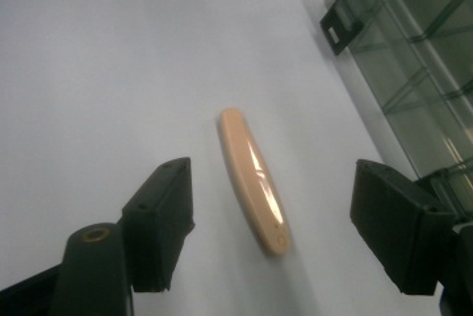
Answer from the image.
Okay, and how long is the stick in cm? Answer: Around 8.1 cm.
Determine whether the stick is narrower than 3 cm. (Y/N) Answer: Y.
